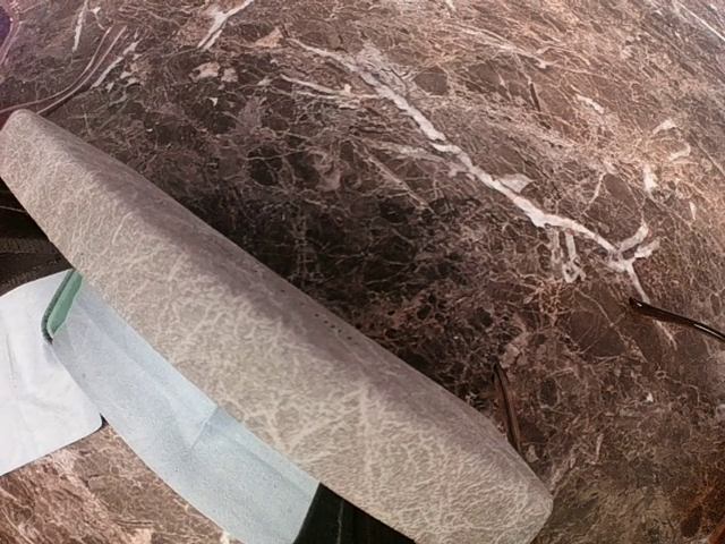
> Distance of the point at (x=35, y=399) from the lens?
5.4 in.
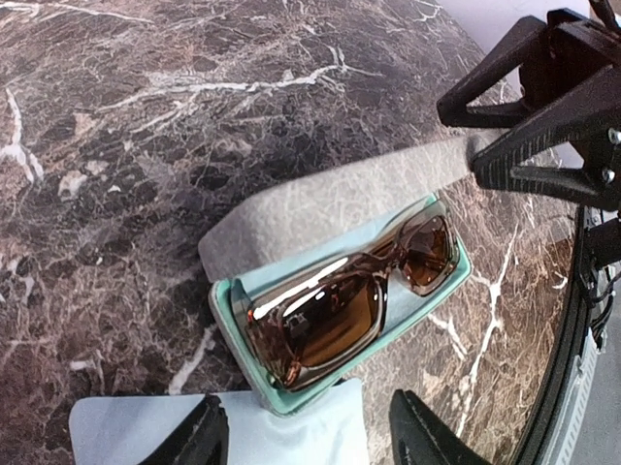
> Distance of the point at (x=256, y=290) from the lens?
4.9 in.
